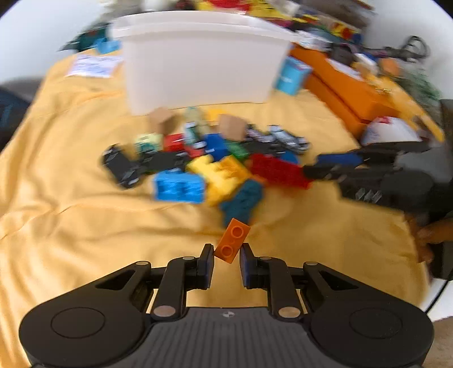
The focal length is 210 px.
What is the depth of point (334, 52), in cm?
36.3
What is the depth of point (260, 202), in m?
0.226
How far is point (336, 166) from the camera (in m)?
0.183
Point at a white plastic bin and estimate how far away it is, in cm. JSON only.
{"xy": [183, 59], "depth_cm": 22.4}
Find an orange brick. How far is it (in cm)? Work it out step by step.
Position in the image: (236, 231)
Endpoints: (222, 259), (242, 222)
Size in pixels = sqrt((242 - 222)**2 + (259 - 222)**2) = 42 px
Physical size ~ 3.0 cm
Depth = focal length * physical size / size in pixels = 210 * 3.0 / 42 = 15.0 cm
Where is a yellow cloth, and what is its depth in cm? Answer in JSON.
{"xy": [70, 228], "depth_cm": 16.9}
